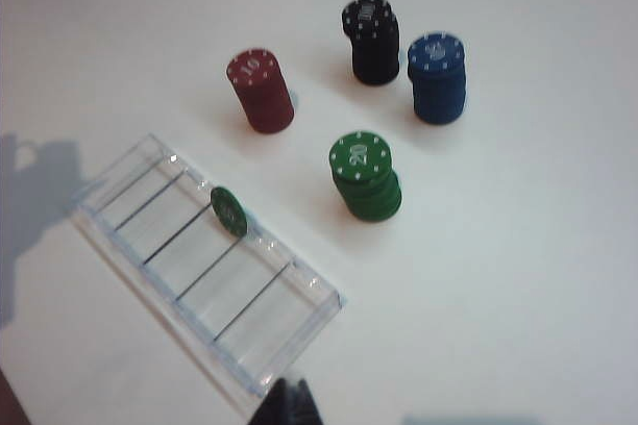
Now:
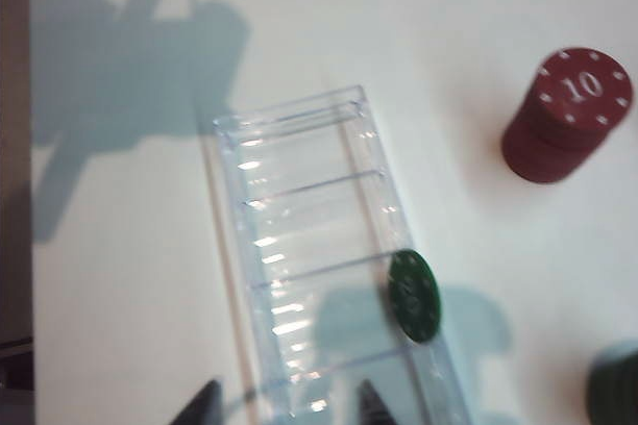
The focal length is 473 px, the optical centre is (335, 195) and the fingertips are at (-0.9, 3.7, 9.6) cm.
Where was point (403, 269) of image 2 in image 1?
[217, 202]
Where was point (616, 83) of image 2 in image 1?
[265, 57]
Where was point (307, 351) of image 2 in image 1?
[185, 278]
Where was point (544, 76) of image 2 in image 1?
[230, 72]
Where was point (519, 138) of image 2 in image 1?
[249, 111]
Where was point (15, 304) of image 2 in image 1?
out of view
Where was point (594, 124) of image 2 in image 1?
[263, 78]
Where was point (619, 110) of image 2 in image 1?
[272, 66]
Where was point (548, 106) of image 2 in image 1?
[239, 83]
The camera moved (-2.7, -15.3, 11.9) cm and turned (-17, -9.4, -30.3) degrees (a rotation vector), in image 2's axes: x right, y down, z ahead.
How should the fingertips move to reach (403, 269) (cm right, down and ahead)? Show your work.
In image 1: (217, 202)
Lens distortion: small
With the camera's turn undone = (217, 202) rotated by (17, 9.4, 30.3) degrees = (340, 23)
Parallax in y = 23 - 269 = -246 px
Pixels from centre = 23 - 195 = -172 px
Depth = (focal length * move down - pixels from centre * move ahead) / parallax = (473 * (-15.3) - (-172) * 11.9) / (-246) = (-7236.9 - (-2046.8)) / (-246) = -5190.1 / (-246) = 21.1 cm
Right of the camera = (x - centre x) * depth / focal length = (403 - 335) * 21.1 / 473 = 3.0 cm
Down from the camera = (y - centre y) * depth / focal length = (269 - 195) * 21.1 / 473 = 3.3 cm
From the fingertips = (right, down, depth) - fingertips = (3.0, 3.3, 21.1) - (-0.9, 3.7, 9.6) = (3.9, -0.4, 11.5) cm
Between the fingers? no
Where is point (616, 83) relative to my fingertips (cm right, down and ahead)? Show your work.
In image 1: (265, 57)
Lens distortion: small
With the camera's turn undone = (265, 57) rotated by (17, 9.4, 30.3) degrees = (467, -108)
Parallax in y = -108 - 83 = -191 px
Pixels from centre = -108 - 195 = -303 px
Depth = (focal length * move down - pixels from centre * move ahead) / parallax = (473 * (-15.3) - (-303) * 11.9) / (-191) = (-7236.9 - (-3605.7)) / (-191) = -3631.2 / (-191) = 19.0 cm
Right of the camera = (x - centre x) * depth / focal length = (616 - 335) * 19.0 / 473 = 11.3 cm
Down from the camera = (y - centre y) * depth / focal length = (83 - 195) * 19.0 / 473 = -4.5 cm
From the fingertips = (right, down, depth) - fingertips = (11.3, -4.5, 19.0) - (-0.9, 3.7, 9.6) = (12.2, -8.2, 9.4) cm
Between the fingers? no
